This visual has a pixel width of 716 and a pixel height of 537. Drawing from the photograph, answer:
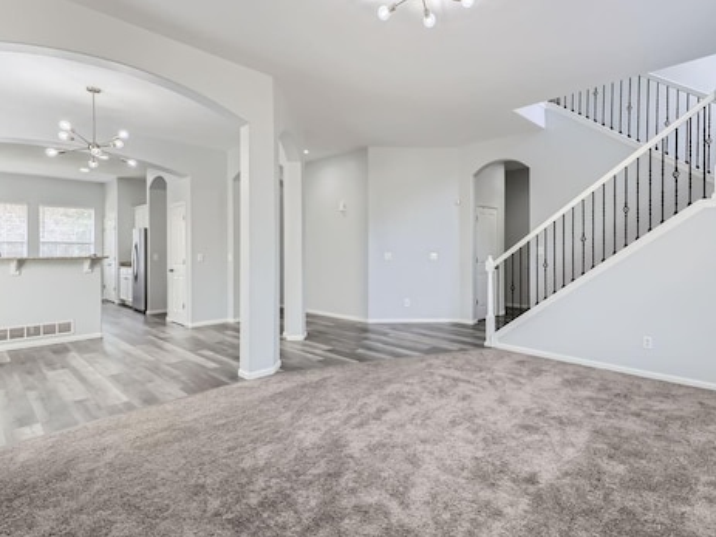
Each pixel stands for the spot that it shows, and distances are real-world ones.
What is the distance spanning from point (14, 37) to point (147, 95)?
206 cm

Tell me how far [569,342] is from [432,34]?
3509 mm

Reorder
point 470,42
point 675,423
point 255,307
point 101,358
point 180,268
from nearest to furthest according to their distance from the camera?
1. point 675,423
2. point 470,42
3. point 255,307
4. point 101,358
5. point 180,268

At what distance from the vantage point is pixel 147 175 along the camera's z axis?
8.65 m

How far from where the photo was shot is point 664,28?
3099 mm

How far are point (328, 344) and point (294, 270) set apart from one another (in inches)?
44.3

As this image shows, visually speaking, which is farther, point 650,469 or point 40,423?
point 40,423

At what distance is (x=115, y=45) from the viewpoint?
131 inches

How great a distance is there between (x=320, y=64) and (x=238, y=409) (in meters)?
3.18

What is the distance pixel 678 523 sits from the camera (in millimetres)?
1834

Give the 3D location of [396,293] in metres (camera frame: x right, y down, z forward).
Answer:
(0.72, 0.42, 7.22)

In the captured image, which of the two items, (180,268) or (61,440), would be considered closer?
(61,440)

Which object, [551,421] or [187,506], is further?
[551,421]

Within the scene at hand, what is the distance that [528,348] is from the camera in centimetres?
492

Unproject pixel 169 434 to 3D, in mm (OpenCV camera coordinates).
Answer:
(-1292, 1146, 3072)

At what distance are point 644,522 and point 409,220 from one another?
566cm

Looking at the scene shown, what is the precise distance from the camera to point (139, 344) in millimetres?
6001

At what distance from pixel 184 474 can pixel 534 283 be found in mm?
5234

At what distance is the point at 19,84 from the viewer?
475 cm

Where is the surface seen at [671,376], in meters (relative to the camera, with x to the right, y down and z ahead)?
(3.04, 1.04, 3.76)

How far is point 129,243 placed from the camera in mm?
10628

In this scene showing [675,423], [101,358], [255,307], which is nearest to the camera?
[675,423]

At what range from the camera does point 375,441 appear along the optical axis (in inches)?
111
